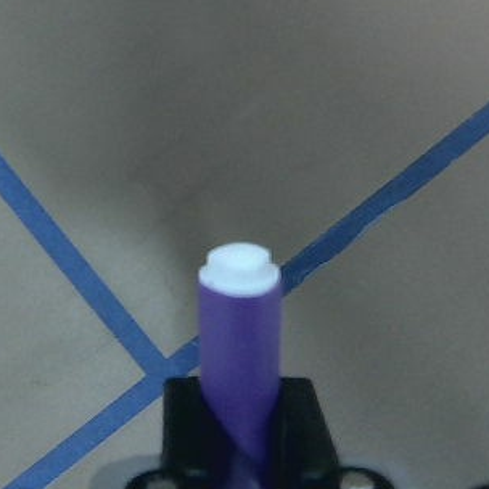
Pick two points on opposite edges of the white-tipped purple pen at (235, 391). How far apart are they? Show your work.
Actual size ≈ 1.5 cm
Edges: (203, 391), (277, 391)
Size in the image = 277 − 203 = 74 px
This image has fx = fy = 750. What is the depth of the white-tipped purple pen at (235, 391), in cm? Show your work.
Depth = focal length × actual size / size in the image = 750 × 1.5 / 74 = 15.2 cm
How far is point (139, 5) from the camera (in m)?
0.299
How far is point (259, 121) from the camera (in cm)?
30.1
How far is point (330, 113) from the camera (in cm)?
30.2
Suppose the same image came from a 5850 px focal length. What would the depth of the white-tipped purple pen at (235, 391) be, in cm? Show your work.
Depth = focal length × actual size / size in the image = 5850 × 1.5 / 74 = 118.6 cm
